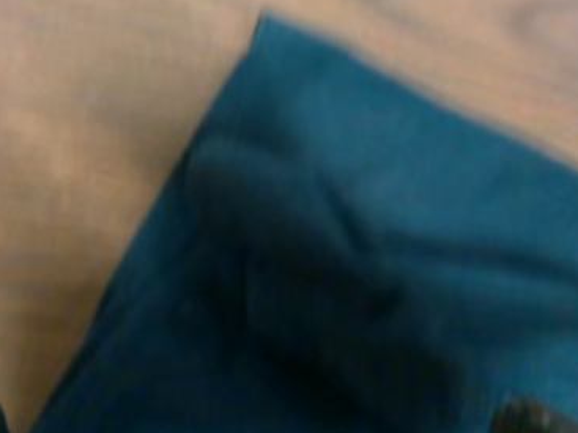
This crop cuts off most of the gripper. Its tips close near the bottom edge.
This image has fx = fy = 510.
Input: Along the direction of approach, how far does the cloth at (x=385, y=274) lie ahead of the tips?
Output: 0.109 meters.
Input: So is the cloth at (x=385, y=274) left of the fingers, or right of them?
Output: Right.
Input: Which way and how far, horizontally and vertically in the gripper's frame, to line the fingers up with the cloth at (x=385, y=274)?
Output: 0.054 meters to the right, then 0.030 meters down.
